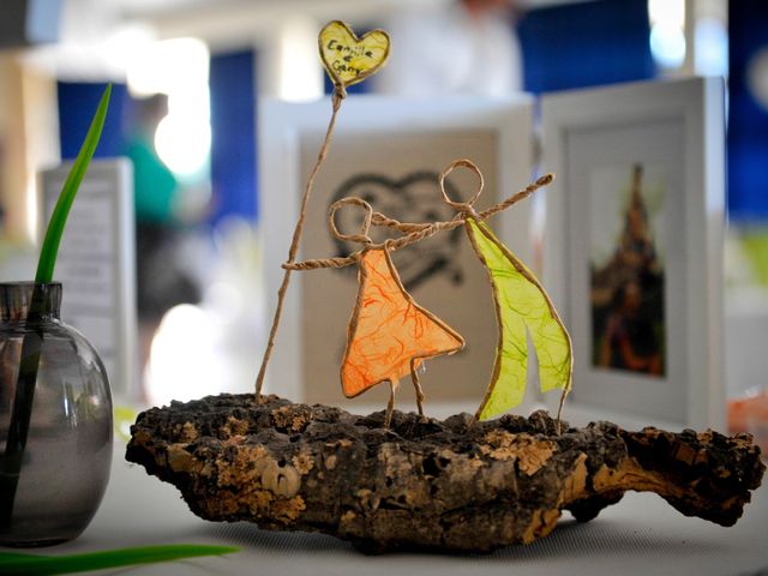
How long is the orange paper dress figure at (x=384, y=318) in reality?
Options: 6.3 cm | 3.8 cm | 10.2 cm
Answer:
10.2 cm
How long is the rough textured wood at (x=429, y=472) in reality?
Options: 16.3 cm | 26.9 cm
Answer:
26.9 cm
How long is the green paper dress figure at (x=509, y=304) in reality?
Options: 26.5 cm | 12.4 cm | 56.8 cm | 121.8 cm
Answer:
12.4 cm
